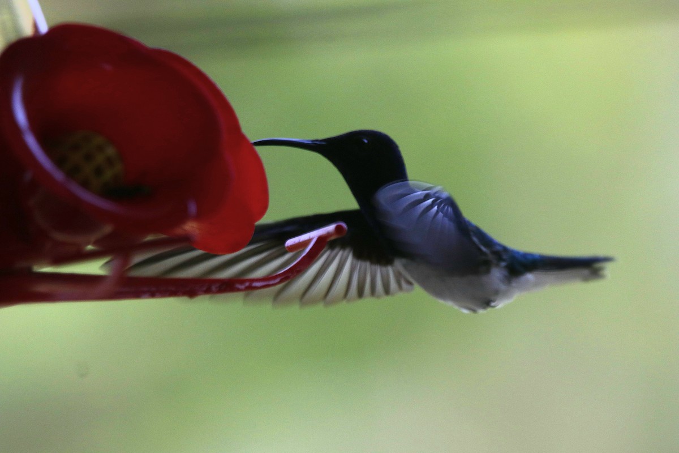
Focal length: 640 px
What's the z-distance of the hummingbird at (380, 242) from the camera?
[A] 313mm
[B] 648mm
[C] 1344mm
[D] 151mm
D
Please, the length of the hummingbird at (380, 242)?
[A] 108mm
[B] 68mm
A
